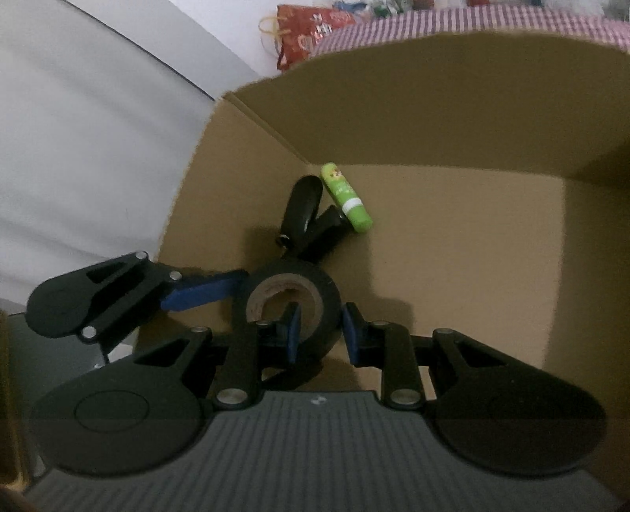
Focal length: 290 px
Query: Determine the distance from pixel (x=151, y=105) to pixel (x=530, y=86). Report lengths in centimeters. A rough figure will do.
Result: Roughly 113 cm
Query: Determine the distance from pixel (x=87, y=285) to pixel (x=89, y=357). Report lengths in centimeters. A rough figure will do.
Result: Roughly 5 cm
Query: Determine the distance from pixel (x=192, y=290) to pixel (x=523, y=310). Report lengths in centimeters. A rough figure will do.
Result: Roughly 23 cm
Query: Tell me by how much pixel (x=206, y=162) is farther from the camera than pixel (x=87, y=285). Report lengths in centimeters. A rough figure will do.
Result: Roughly 9 cm
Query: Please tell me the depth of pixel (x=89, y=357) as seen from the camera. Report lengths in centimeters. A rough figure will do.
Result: Roughly 11 cm
